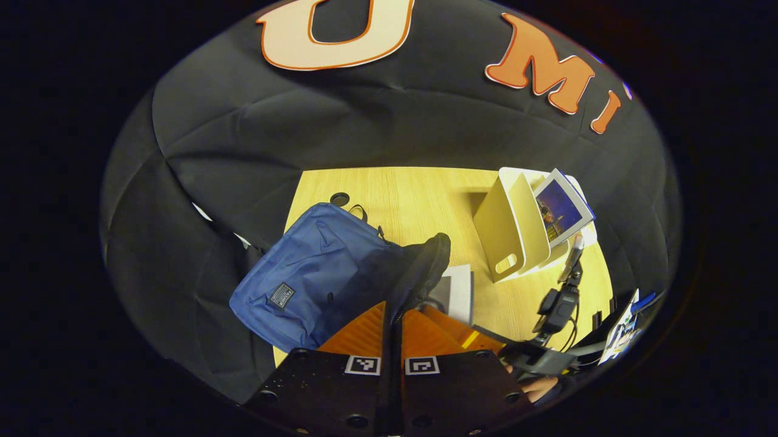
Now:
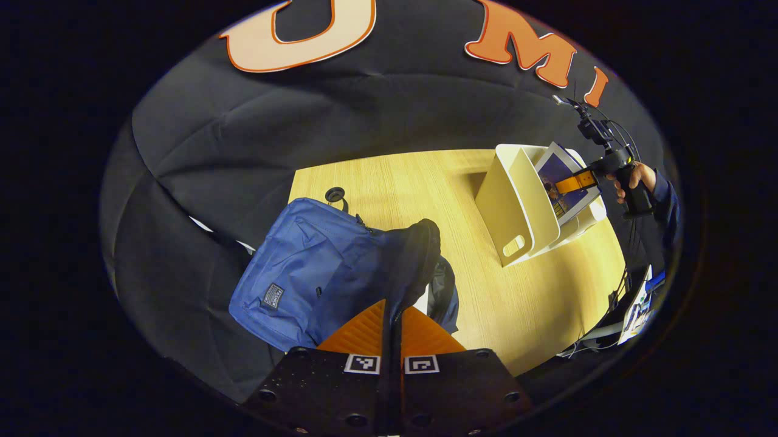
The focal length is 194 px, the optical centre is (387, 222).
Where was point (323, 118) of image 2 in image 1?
[340, 124]
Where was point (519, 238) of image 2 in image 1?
[511, 256]
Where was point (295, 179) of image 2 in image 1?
[301, 180]
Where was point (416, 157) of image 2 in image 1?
[421, 171]
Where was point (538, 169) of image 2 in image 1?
[537, 193]
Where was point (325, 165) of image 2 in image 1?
[332, 170]
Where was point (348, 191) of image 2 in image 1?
[353, 197]
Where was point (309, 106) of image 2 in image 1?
[329, 111]
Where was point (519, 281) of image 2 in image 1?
[508, 297]
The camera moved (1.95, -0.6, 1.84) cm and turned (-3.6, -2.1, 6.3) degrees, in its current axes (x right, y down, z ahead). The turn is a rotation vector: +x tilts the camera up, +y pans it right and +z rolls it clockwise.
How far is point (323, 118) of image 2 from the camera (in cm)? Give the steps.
Same point in image 1: (340, 124)
Lens distortion: too large to triangulate
Estimated depth ≈ 38.0 cm
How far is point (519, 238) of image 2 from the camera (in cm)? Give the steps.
Same point in image 1: (511, 256)
Lens distortion: too large to triangulate
Estimated depth ≈ 39.5 cm
